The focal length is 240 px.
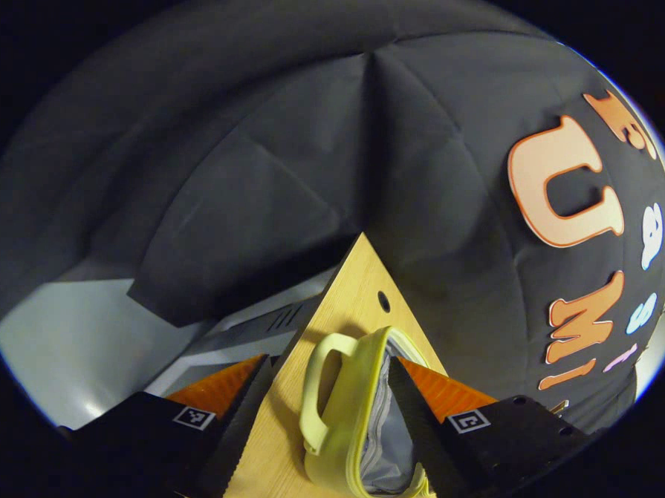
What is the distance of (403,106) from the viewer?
424 millimetres

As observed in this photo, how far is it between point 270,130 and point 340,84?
0.673 feet

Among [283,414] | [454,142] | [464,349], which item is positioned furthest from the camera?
[464,349]

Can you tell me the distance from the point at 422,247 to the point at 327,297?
0.349 m

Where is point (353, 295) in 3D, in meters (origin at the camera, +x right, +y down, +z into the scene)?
(0.038, 0.096, 0.427)

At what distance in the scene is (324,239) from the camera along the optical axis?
68.0cm

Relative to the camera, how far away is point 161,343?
2.463 ft

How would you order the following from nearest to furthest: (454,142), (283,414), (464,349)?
(283,414)
(454,142)
(464,349)

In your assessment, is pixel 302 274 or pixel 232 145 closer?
pixel 232 145

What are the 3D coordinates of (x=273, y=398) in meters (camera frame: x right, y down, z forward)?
(-0.056, 0.157, 0.175)

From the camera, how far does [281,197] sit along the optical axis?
58.6 cm

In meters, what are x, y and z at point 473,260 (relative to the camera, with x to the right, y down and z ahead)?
(0.367, 0.029, 0.540)

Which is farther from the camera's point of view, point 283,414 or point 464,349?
point 464,349

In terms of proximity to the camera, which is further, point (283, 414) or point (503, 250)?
point (503, 250)

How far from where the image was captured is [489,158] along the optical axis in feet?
1.386

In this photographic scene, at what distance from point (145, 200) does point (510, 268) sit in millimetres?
1016

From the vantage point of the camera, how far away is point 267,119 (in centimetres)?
46.0

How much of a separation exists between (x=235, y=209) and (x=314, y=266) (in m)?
0.312

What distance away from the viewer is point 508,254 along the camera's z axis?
0.489 m

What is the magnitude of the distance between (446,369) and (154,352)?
3.799ft

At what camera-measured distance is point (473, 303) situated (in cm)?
57.9

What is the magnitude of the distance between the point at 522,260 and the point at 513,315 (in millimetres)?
183

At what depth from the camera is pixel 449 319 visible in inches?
24.84
